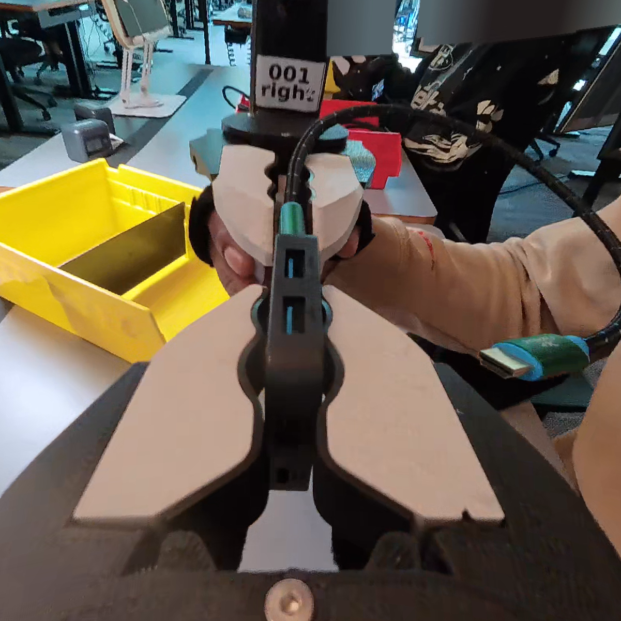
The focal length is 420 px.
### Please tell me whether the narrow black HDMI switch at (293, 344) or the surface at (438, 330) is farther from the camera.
the surface at (438, 330)

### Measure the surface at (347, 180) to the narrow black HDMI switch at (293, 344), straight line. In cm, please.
12.2 centimetres

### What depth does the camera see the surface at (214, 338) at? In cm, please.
10.1 centimetres

